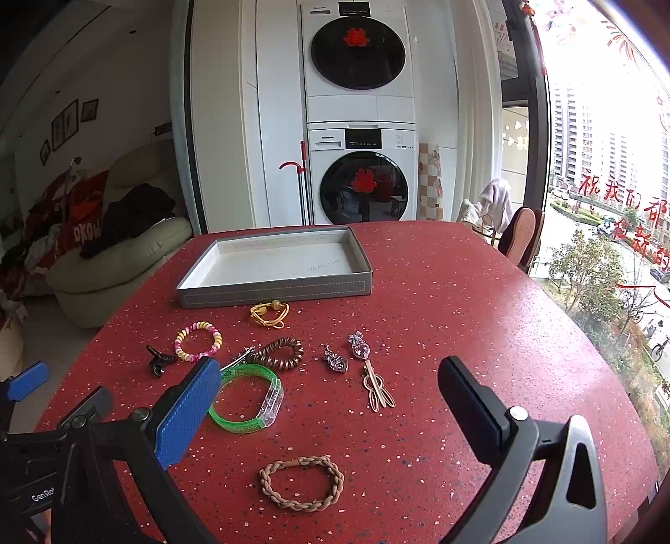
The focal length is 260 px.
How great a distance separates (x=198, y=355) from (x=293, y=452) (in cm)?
16.2

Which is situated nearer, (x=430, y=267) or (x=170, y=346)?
(x=170, y=346)

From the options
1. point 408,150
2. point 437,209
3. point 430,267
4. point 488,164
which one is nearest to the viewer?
point 430,267

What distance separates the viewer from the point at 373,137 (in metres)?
1.197

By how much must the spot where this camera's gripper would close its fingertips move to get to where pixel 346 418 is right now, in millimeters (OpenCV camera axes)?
(15, 78, 72)

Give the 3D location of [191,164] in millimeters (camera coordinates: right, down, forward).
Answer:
(-670, -596, 1028)

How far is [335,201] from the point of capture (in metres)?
1.391

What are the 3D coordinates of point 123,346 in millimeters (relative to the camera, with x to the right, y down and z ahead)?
(-297, 88, 279)

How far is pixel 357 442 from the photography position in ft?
0.590

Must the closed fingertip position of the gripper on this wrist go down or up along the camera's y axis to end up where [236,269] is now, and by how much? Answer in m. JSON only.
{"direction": "up", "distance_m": 0.068}

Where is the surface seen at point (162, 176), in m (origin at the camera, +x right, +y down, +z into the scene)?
(-1.061, -0.702, 1.287)

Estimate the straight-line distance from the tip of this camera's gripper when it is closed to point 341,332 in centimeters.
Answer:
17.4

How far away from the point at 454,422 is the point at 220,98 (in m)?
1.325

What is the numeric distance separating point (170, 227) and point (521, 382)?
131.9cm

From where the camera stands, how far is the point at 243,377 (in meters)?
0.244

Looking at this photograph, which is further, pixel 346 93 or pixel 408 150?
pixel 408 150

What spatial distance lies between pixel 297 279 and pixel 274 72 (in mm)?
1387

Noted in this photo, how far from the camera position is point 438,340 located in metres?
0.276

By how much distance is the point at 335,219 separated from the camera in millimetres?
1445

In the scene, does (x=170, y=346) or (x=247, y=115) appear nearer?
(x=170, y=346)

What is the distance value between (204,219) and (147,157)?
2.611 feet

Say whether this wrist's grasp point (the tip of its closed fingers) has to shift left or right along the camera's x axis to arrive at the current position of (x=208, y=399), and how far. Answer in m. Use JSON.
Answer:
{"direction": "left", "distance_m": 0.050}

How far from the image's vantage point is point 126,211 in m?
1.078

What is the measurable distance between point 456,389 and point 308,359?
198 millimetres

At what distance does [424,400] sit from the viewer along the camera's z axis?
20.9cm

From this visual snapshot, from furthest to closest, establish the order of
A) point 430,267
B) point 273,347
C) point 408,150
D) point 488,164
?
point 408,150 → point 488,164 → point 430,267 → point 273,347

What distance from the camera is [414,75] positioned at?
1089 millimetres
